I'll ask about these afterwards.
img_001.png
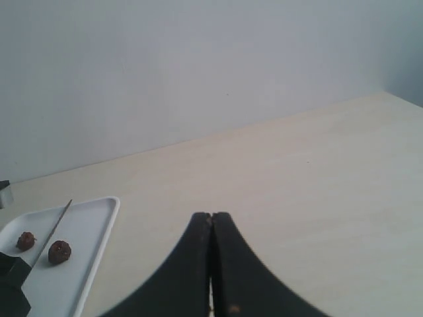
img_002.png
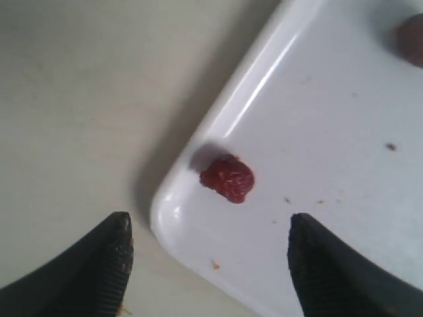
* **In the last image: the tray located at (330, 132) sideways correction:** 2.7 inches to the right
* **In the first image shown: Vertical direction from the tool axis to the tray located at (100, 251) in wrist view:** down
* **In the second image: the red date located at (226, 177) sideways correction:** 0.4 inches to the right
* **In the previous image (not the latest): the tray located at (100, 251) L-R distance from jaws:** 5.5 inches to the left
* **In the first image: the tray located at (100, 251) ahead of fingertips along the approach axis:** 9.8 inches
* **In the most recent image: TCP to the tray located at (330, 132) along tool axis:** 2.9 inches
